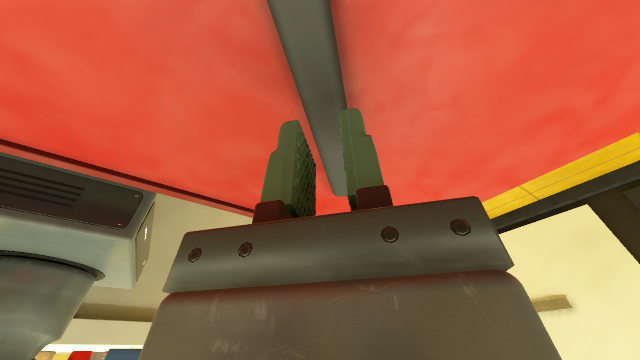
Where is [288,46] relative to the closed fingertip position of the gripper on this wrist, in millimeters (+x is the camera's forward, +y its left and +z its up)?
(-10, 20, 49)

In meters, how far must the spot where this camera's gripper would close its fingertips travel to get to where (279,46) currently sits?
0.06

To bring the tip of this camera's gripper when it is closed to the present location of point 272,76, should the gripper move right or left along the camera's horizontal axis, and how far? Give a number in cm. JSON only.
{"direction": "left", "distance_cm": 3.5}

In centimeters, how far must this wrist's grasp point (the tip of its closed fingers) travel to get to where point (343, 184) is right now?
9.1

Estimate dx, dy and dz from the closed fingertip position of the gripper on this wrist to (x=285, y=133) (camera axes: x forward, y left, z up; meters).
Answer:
(-0.019, 0.021, 0.001)

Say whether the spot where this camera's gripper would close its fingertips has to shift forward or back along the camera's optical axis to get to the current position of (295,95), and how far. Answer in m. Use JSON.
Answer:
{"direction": "forward", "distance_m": 0.028}

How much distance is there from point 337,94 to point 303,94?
0.070 feet

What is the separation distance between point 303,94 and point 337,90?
21mm

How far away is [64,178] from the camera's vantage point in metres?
0.28

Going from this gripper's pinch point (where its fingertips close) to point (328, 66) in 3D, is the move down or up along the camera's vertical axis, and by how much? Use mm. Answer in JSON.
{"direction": "up", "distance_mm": 42}

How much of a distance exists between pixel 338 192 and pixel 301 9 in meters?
0.15

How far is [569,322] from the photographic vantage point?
135.9 cm

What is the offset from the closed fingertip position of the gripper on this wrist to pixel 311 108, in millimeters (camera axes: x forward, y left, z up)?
(19, 9, 25)

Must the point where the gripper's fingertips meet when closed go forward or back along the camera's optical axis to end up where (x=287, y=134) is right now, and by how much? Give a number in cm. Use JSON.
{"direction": "back", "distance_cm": 2.0}

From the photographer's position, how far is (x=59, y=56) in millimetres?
136

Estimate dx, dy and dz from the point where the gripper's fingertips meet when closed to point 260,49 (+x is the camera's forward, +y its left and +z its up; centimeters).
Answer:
(0.4, 3.9, 5.6)

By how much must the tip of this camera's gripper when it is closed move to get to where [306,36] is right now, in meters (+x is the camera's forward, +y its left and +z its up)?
(-0.014, 0.011, 0.051)

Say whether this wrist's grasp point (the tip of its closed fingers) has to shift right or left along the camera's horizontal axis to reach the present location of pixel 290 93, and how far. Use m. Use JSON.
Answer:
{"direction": "left", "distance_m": 0.024}

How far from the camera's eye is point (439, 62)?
141mm

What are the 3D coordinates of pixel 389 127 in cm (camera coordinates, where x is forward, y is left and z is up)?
(18.0, -5.6, 4.2)
